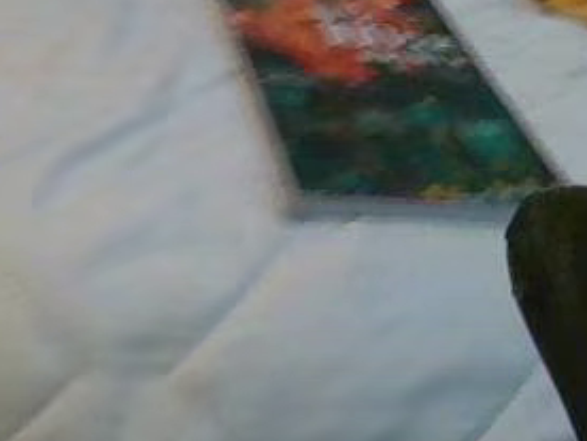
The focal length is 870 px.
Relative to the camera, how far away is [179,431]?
1.151ft

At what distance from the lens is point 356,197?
0.41 m

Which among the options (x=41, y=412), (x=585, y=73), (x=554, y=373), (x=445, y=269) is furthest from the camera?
(x=585, y=73)

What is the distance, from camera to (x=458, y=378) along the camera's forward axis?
0.39m

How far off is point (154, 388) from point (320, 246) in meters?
0.10

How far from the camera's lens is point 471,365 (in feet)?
1.29

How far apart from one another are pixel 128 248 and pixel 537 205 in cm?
27.7

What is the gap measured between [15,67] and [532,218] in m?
0.37

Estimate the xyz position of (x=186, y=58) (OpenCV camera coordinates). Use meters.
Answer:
(-0.058, -0.087, 0.466)

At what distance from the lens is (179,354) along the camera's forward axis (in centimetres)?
35.4

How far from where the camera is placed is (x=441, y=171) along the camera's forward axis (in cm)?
43.3

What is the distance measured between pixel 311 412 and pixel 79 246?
0.12 metres

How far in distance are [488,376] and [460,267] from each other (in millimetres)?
47

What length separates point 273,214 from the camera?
1.297 ft

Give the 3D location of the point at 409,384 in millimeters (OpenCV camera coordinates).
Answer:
(47, 67, 381)

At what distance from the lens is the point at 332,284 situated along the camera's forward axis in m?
0.38

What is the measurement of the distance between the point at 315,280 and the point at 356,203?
0.153 ft

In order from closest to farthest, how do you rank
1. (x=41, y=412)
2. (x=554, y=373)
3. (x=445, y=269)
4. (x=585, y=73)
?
(x=554, y=373), (x=41, y=412), (x=445, y=269), (x=585, y=73)

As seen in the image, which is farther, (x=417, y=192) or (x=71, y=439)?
(x=417, y=192)

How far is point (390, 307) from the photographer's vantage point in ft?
1.27

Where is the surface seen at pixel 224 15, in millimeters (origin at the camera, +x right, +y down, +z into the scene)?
(-40, -118, 504)

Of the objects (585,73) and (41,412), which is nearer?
(41,412)
